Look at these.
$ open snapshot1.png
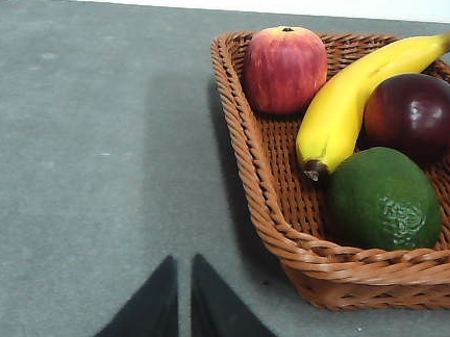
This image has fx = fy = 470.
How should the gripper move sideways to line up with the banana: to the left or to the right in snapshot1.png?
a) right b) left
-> a
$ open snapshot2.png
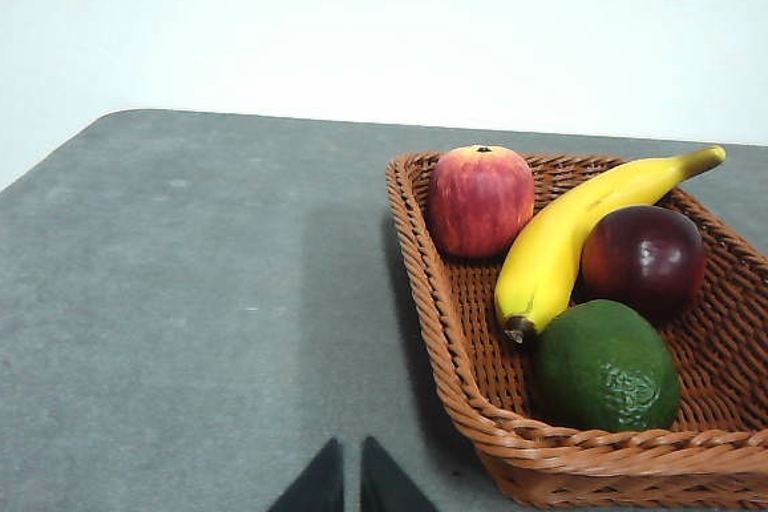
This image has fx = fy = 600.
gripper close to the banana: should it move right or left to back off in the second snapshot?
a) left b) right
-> a
